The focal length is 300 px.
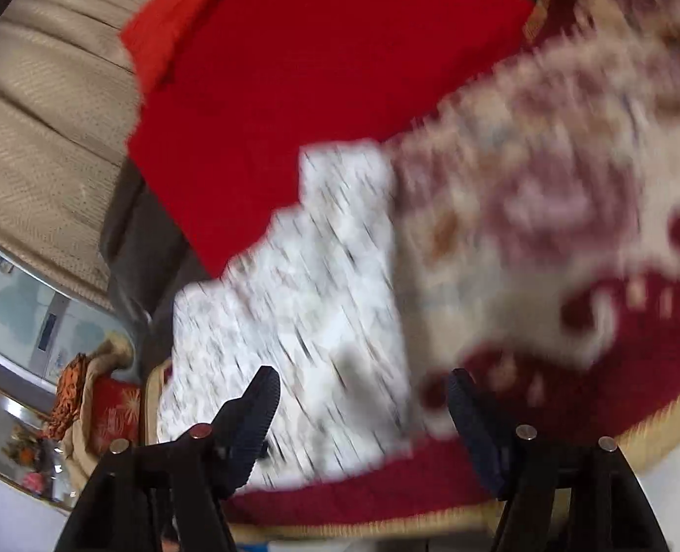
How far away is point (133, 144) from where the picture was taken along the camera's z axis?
660 mm

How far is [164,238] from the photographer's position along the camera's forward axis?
767 mm

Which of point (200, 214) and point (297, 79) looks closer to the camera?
point (297, 79)

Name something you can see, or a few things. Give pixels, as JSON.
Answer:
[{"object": "garment", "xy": [305, 278]}, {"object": "blanket", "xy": [576, 189]}]

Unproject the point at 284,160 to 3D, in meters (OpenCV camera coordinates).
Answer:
(-0.115, -0.234, 0.572)

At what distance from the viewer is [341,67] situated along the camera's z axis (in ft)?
1.54

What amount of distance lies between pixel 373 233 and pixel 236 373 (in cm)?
21.2

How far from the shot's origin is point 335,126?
0.52 m

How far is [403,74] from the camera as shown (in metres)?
0.44

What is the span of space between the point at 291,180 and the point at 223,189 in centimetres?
17.5

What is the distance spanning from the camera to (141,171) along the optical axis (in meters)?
0.68

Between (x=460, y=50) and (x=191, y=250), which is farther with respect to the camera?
(x=191, y=250)

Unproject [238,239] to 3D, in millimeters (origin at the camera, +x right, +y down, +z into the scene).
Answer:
(-232, -84, 660)

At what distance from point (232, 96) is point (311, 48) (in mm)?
203

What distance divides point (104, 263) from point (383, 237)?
1427mm

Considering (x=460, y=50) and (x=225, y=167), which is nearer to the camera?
(x=460, y=50)

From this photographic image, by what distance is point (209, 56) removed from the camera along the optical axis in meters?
0.52

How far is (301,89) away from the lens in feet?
1.67
